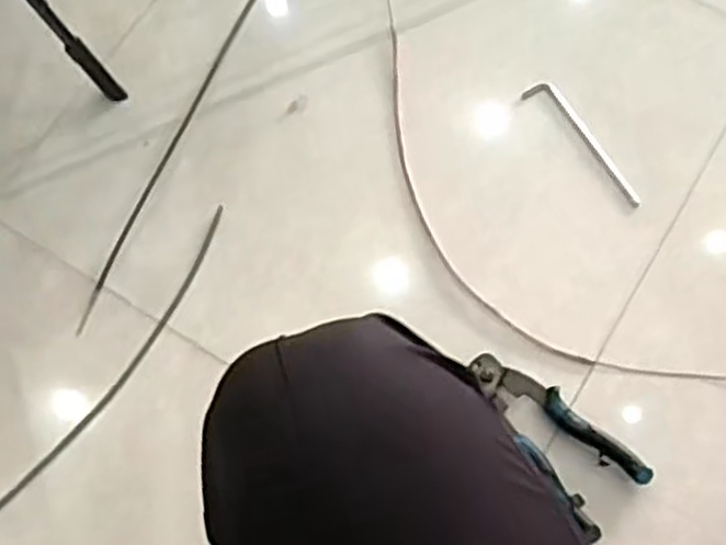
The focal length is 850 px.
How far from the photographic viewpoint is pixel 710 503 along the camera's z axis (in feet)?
2.48

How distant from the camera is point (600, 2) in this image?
0.94 m

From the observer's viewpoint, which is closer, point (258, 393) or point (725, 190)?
point (258, 393)

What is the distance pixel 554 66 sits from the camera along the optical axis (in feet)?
2.98

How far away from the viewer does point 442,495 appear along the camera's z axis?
40.1cm

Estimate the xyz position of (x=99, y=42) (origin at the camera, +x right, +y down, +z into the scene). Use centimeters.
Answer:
(-28.1, -24.5, 92.9)

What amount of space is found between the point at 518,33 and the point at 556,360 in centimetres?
36.4

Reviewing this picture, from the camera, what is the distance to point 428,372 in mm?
439

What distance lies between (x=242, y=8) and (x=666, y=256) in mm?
526

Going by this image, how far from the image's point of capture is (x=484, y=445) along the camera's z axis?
0.42 meters

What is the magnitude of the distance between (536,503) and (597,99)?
586 mm

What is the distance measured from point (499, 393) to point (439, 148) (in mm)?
262

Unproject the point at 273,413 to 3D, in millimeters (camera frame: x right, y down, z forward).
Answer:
(-44, 70, 425)

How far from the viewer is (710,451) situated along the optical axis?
0.78 metres

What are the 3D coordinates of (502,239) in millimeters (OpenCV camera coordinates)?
(139, -33, 844)

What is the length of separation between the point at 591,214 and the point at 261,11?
42.3 centimetres

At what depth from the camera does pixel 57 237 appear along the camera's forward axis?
2.862 feet

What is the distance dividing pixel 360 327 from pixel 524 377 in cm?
35.6

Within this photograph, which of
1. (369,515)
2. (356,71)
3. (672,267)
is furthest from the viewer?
(356,71)

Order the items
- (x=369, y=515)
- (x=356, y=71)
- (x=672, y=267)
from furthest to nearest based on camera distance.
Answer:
1. (x=356, y=71)
2. (x=672, y=267)
3. (x=369, y=515)

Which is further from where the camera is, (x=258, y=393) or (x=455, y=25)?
(x=455, y=25)

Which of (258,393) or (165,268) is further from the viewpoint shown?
(165,268)

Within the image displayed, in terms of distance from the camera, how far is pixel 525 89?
0.90 metres
